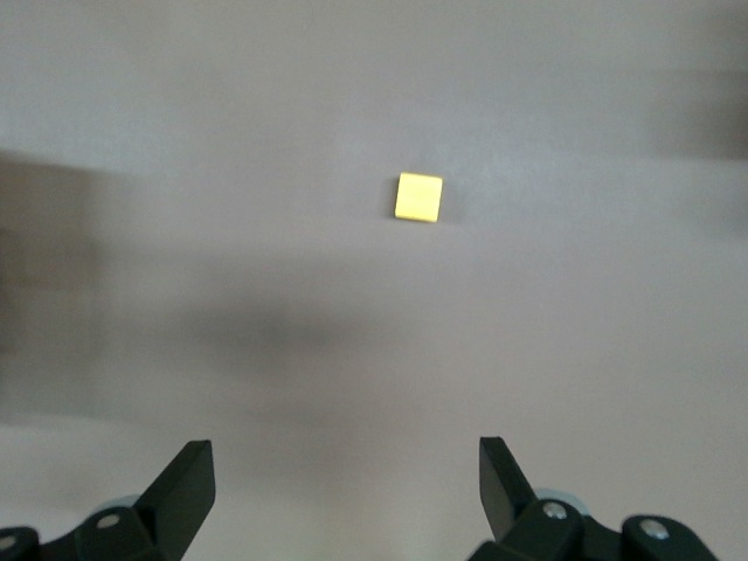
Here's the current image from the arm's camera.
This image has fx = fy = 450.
The breadth of the block at column 418, row 196 is about 5.3 cm.
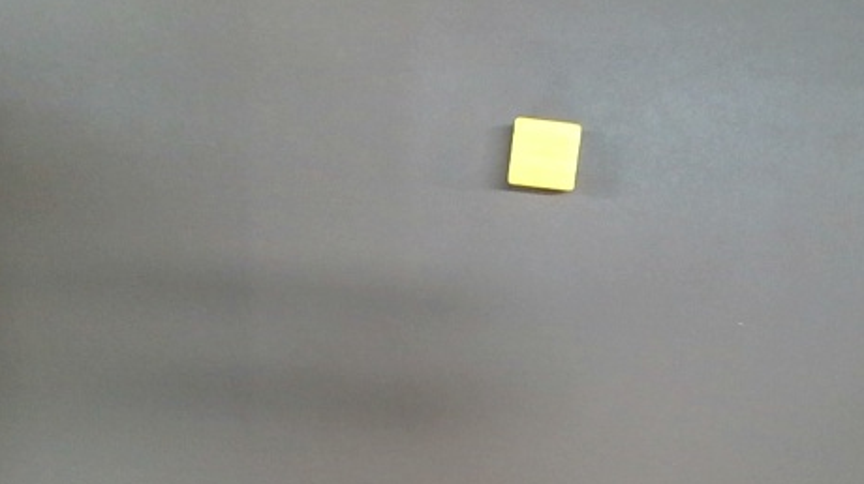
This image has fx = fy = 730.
The breadth of the yellow block at column 547, row 154 is about 5.4 cm.
